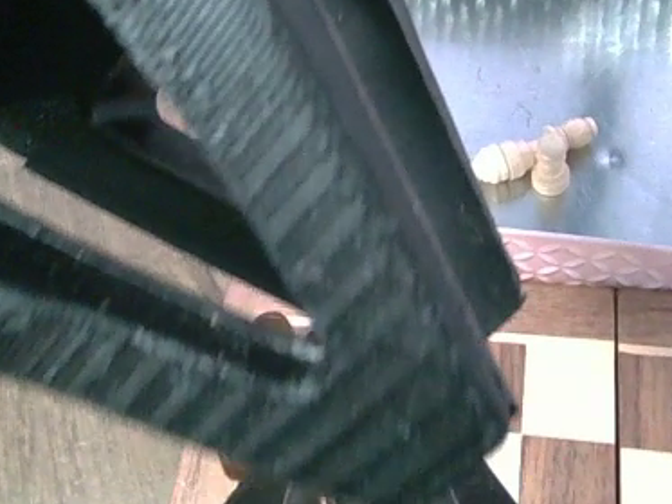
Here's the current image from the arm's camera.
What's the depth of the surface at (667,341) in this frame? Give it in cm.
about 23 centimetres
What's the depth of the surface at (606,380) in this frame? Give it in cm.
about 23 centimetres
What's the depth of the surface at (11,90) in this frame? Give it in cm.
about 10 centimetres
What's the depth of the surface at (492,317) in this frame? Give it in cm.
about 8 centimetres
